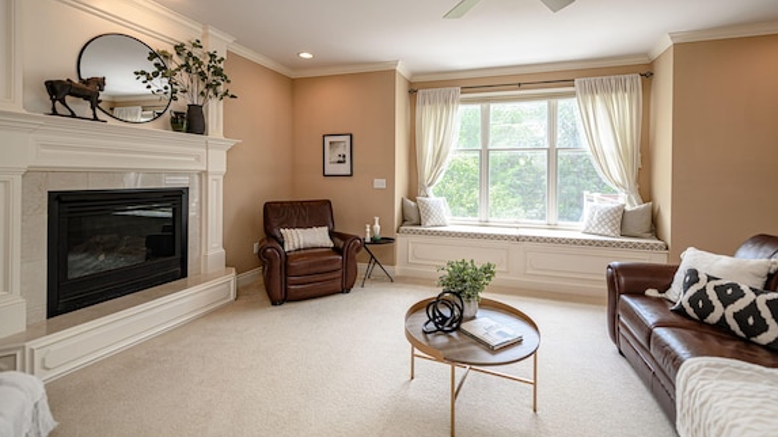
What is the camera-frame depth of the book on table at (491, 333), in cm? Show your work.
Opposite edges: (463, 322), (513, 345)
True size across the line of sight ≈ 30.3 cm
Size in the image = √((513 − 463)² + (345 − 322)²) = 55 px
Focal length ≈ 340 px
Distance = focal length × true size ÷ size in the image = 340 × 30.3 ÷ 55 = 187.3 cm
